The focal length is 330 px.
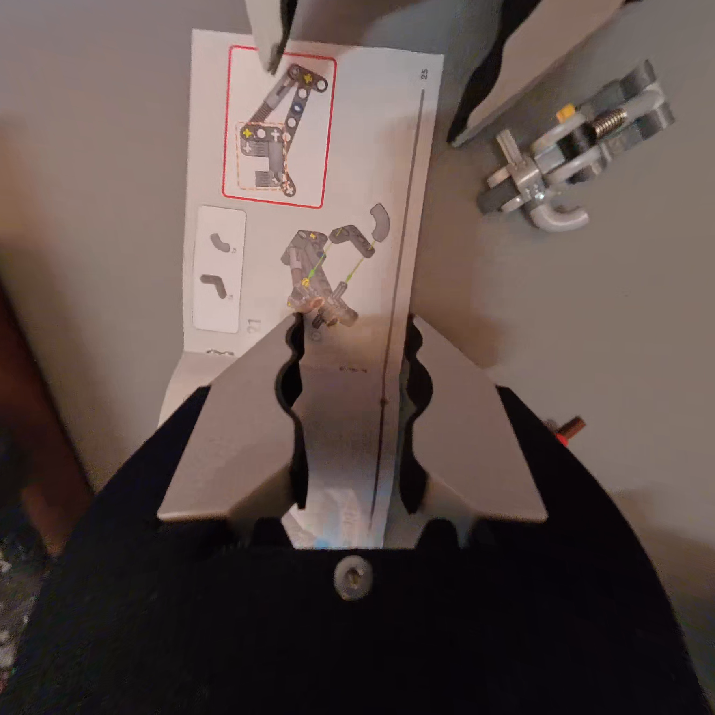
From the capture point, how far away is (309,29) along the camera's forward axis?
13.4 centimetres

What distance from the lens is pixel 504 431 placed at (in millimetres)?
81

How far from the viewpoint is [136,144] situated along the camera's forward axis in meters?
0.141

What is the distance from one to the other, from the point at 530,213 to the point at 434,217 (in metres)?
0.039

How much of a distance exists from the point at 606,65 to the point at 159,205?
200 mm

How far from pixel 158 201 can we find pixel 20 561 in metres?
0.156

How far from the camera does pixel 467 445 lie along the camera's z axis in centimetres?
7.7

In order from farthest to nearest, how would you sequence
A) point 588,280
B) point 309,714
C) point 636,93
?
point 588,280, point 636,93, point 309,714

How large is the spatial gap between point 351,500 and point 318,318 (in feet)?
0.288

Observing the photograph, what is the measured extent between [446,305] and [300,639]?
13.5 centimetres

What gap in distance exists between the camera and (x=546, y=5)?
0.260 ft

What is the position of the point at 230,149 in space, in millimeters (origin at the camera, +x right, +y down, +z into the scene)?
(-55, -90, 140)

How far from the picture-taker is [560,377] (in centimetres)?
15.9

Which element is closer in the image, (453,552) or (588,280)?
(453,552)

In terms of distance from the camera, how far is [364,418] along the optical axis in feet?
0.530

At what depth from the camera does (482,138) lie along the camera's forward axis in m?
0.141

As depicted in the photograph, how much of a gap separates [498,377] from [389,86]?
13.8 centimetres

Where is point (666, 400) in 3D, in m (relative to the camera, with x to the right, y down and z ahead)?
(0.151, 0.021, 0.160)

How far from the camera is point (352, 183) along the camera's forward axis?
14.2 centimetres

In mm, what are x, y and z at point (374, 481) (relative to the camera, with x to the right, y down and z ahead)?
(9, 63, 167)

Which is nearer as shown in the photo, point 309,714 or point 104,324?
point 309,714

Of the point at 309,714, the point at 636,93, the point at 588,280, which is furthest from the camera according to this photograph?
the point at 588,280

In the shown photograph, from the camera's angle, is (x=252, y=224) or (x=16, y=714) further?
(x=252, y=224)
